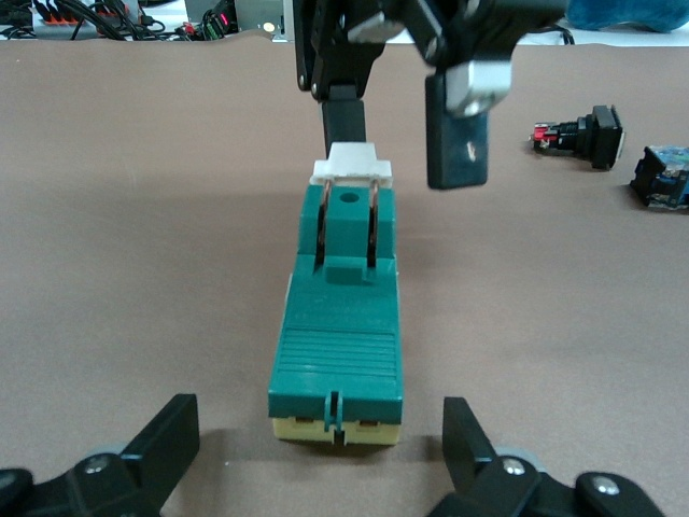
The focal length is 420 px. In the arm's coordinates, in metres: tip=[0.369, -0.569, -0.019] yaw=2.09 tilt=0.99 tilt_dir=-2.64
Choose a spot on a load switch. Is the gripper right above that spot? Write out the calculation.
Load switch: at (339, 324)
Spot straight below the gripper: (321, 420)
Offset right in the image: about 0.007 m
Offset up in the image: about 0.016 m
Image right, in the arm's axes = (cos(yaw), sin(yaw)) = (cos(2.09), sin(2.09)) = (-0.496, 0.868)
Image up, in the arm's axes = (-sin(yaw), cos(yaw)) = (-0.868, -0.496)
Move = offset right * image right + offset up * image up = 0.007 * (-0.496, 0.868) + 0.016 * (-0.868, -0.496) = (-0.017, -0.002) m
New position = tip + move = (0.369, -0.569) + (-0.017, -0.002) = (0.352, -0.571) m
Distance to move = sqrt((-0.017)^2 + (-0.002)^2) = 0.017 m
Lined up (within 0.02 m)? 0.017 < 0.02, so yes
